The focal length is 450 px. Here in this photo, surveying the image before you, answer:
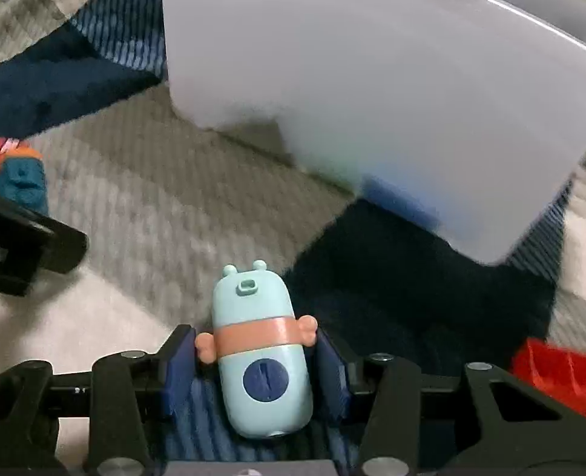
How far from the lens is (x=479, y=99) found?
0.596ft

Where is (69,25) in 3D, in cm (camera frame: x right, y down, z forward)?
(-19.2, -18.7, 32.8)

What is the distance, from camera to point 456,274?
0.760 ft

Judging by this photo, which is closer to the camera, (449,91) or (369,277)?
(449,91)

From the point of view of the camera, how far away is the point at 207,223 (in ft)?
0.713

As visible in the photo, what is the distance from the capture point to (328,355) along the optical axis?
4.53 inches

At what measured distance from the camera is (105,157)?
23.8 centimetres

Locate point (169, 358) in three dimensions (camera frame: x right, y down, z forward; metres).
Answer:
(-0.029, 0.029, 0.103)

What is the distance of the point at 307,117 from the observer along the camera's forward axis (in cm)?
23.9

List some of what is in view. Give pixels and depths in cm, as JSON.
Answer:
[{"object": "red brick", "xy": [576, 383], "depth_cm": 16.6}, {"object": "pale blue capsule toy", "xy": [261, 362], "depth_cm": 12.7}]

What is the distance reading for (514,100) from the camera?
17.3 cm

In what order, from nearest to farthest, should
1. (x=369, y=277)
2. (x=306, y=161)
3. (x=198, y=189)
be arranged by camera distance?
1. (x=369, y=277)
2. (x=198, y=189)
3. (x=306, y=161)

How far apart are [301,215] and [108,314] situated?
0.371 feet

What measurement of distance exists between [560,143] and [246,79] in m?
0.168

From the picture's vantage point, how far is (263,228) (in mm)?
223

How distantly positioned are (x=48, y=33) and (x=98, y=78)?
9.4 cm

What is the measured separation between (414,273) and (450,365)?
5.5cm

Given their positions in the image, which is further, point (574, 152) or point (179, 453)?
point (574, 152)
